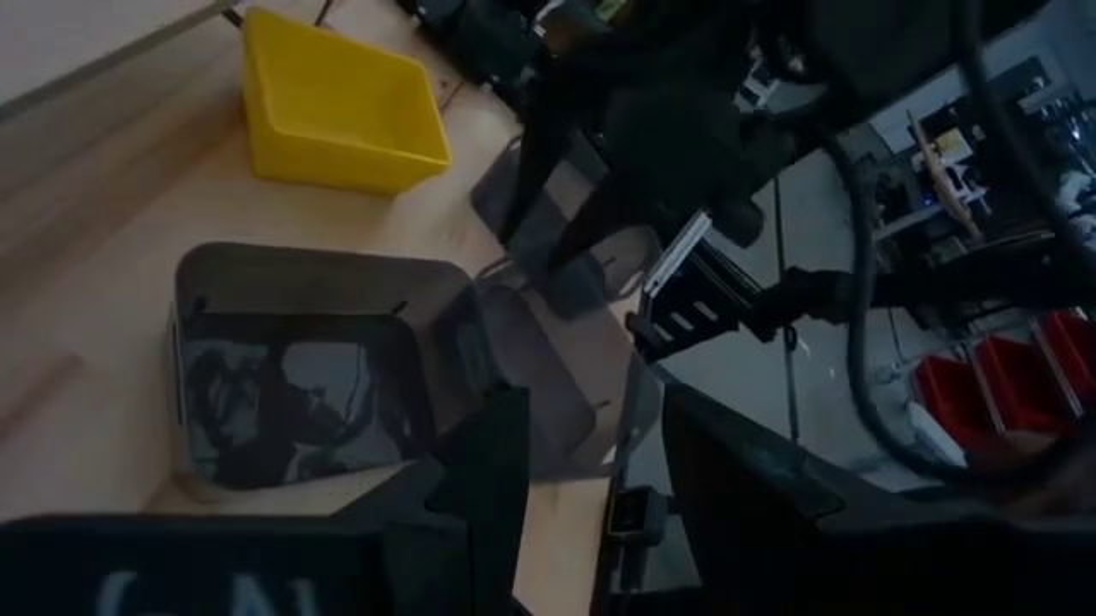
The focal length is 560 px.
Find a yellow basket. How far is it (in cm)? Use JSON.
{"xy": [334, 120], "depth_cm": 49.9}
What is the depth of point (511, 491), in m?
0.083
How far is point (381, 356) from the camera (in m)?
0.415
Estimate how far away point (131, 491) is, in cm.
28.5
